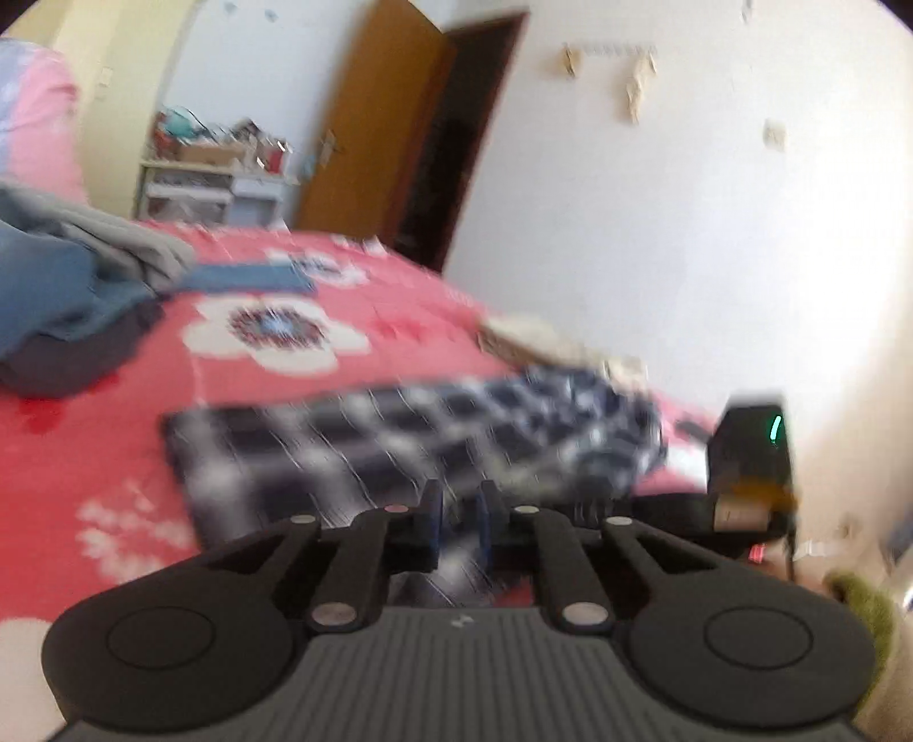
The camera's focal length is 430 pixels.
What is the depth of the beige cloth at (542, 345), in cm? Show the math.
True size ≈ 27.2 cm
Edges: (480, 329), (646, 373)
Size in pixels = √((646 − 480)² + (373 − 329)²) = 172 px
Depth = focal length × true size / size in pixels = 430 × 27.2 / 172 = 68.0 cm
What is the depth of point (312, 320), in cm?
54.3
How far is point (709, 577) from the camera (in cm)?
6.1
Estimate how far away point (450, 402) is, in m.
0.374
